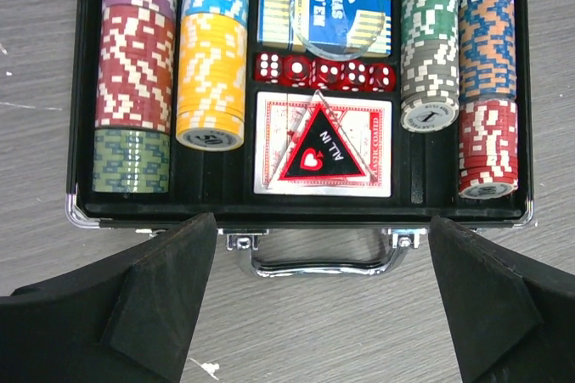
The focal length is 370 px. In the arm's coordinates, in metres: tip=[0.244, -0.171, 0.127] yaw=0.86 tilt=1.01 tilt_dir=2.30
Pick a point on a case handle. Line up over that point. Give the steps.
Case handle: pixel (403, 239)
Spot straight below the gripper: (296, 225)
Offset right in the picture ≈ 0.071 m
Offset up in the picture ≈ -0.009 m
Picture right, in the arm's axes = (cos(yaw), sin(yaw)) = (cos(0.86), sin(0.86)) = (0.652, 0.758)
Picture up, in the arm's axes = (-sin(yaw), cos(yaw)) = (-0.758, 0.652)
Move = offset right · picture right + offset up · picture up = 0.071 · (0.652, 0.758) + (-0.009) · (-0.758, 0.652) = (0.053, 0.048) m
Goal = tip + move = (0.244, -0.171) + (0.053, 0.048) = (0.297, -0.123) m
Distance to move = √(0.053² + 0.048²) = 0.072 m
Lined up before moving (within 0.02 m)? 0.072 ≥ 0.02, so no
